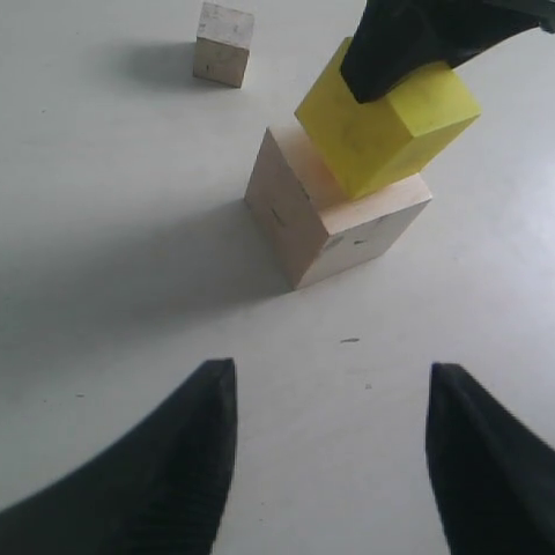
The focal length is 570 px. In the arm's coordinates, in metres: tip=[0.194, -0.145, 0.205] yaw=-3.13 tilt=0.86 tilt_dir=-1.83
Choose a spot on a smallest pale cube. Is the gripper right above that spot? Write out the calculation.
Smallest pale cube: pixel (226, 42)
Going straight down, the gripper lands at: (209, 485)
Offset right in the image ≈ -0.022 m, ignoring height (the point only appears right of the landing spot because of the viewpoint)
Offset up in the image ≈ 0.295 m
Image right, in the arm's axes = (cos(yaw), sin(yaw)) = (cos(-3.13), sin(-3.13)) = (-1.000, -0.012)
Image up, in the arm's axes = (-sin(yaw), cos(yaw)) = (0.012, -1.000)
Move = offset right · image right + offset up · image up = -0.022 · (-1.000, -0.012) + 0.295 · (0.012, -1.000) = (0.026, -0.295) m
Goal = tip + move = (0.194, -0.145) + (0.026, -0.295) = (0.220, -0.440) m
Distance to move = √(0.026² + (-0.295)²) = 0.296 m
Lined up (within 0.02 m)? 0.296 ≥ 0.02, so no
